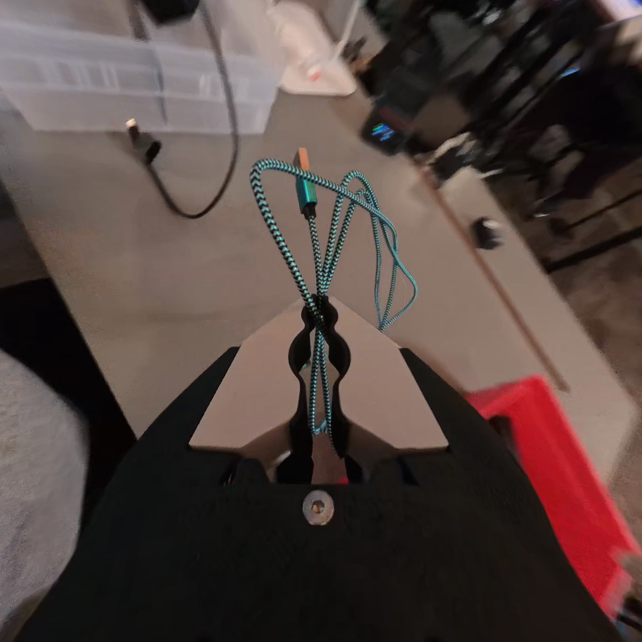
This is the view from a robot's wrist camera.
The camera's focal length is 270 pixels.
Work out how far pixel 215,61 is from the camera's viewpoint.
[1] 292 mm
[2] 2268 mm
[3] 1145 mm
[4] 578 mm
[1]
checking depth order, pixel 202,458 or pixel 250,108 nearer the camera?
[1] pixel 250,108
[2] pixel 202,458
[2]
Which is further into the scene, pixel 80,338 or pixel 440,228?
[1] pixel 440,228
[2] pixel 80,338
[1]
